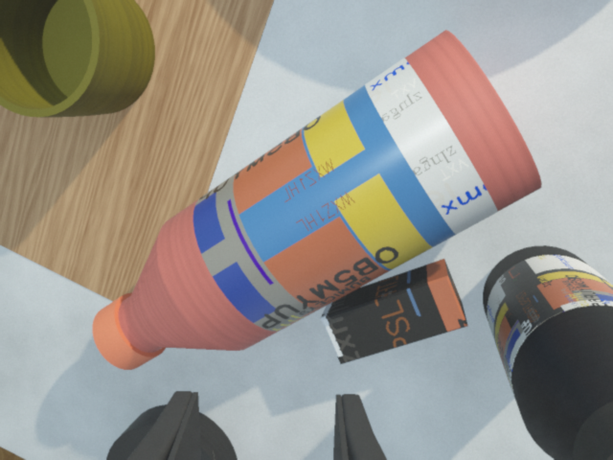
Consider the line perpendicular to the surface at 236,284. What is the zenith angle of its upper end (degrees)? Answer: 6
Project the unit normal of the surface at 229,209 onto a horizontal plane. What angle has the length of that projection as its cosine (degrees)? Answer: 51
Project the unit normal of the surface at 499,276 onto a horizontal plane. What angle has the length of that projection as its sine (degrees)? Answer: 90
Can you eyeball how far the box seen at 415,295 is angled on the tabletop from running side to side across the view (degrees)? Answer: 24
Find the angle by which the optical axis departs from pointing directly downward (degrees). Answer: 18
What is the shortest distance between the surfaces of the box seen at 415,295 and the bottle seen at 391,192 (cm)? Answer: 0.6
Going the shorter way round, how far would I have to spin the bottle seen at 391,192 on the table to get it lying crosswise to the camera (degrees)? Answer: 33
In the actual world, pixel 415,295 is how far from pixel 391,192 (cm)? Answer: 5.8
